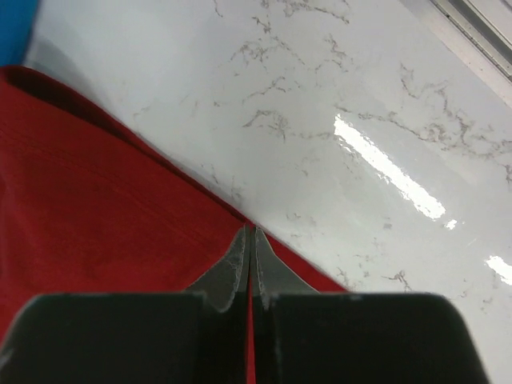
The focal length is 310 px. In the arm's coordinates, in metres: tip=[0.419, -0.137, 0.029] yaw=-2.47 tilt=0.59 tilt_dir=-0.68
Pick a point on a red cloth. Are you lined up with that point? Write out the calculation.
Red cloth: pixel (100, 216)
Spot straight below the gripper: (254, 223)
Error right in the picture ~ -0.075 m
Error up in the picture ~ 0.007 m
Picture right, in the arm's axes = (cos(yaw), sin(yaw)) = (cos(-2.47), sin(-2.47)) = (-0.783, -0.622)
Picture up, in the arm's axes = (-sin(yaw), cos(yaw)) = (0.622, -0.783)
Move = error right * picture right + error up * picture up = -0.075 * (-0.783, -0.622) + 0.007 * (0.622, -0.783) = (0.063, 0.041) m
Goal = tip + move = (0.419, -0.137) + (0.063, 0.041) = (0.482, -0.096) m
Distance to move = sqrt(0.063**2 + 0.041**2) = 0.075 m
Lined up (within 0.02 m)? 0.075 >= 0.02, so no
